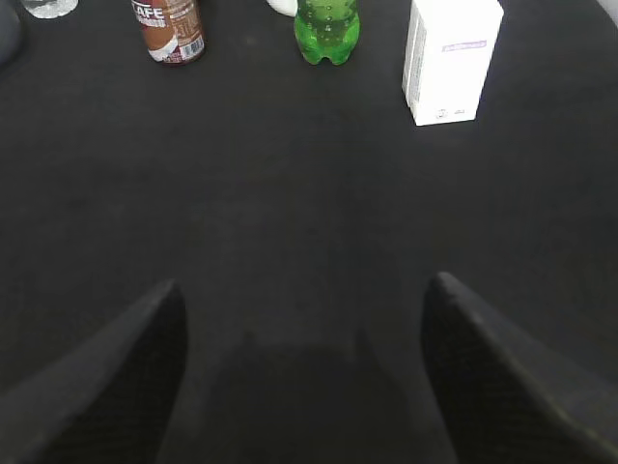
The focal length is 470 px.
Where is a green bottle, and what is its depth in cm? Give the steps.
Location: (327, 29)
Edge pixels: (294, 32), (359, 32)
Size in pixels = 359 - 294 = 65 px
Physical size ≈ 5.6 cm
Depth = focal length · physical size / size in pixels = 470 · 5.6 / 65 = 40.5 cm
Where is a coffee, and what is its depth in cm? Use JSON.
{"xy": [169, 29], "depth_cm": 41.1}
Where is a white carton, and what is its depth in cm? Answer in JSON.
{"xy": [453, 58], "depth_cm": 32.8}
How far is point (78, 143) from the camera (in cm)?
39.1
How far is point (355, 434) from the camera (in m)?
0.252
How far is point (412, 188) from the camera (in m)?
0.337
